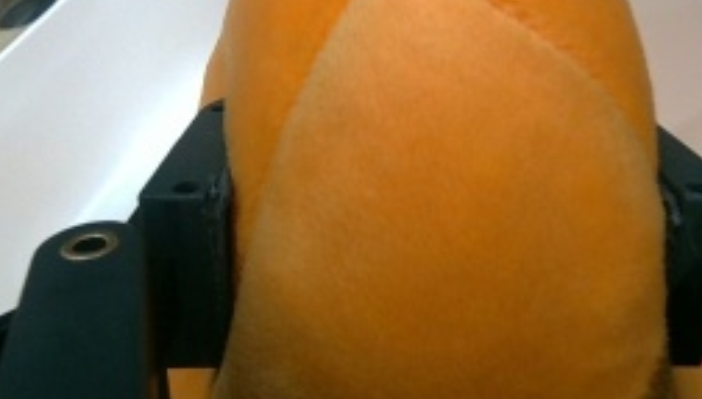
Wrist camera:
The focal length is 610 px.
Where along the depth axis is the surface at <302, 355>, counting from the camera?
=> Approximately 7.5 centimeters.
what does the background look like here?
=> it's mostly a plain, pale whitish surface.
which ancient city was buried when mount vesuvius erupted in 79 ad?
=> pompeii was buried by that eruption, along with nearby herculaneum.
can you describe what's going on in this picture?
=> a soft, fuzzy orange object fills most of the view, with a curved seam running over it. black gripper parts sit on either side of it, and the background is pale.
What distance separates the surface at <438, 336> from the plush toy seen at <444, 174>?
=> I'd say 1.9 centimeters.
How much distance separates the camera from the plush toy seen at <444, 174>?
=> The depth is 6.9 centimeters.
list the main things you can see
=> a fuzzy orange object, black gripper parts
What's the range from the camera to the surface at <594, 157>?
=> Roughly 7.1 centimeters from the viewpoint.
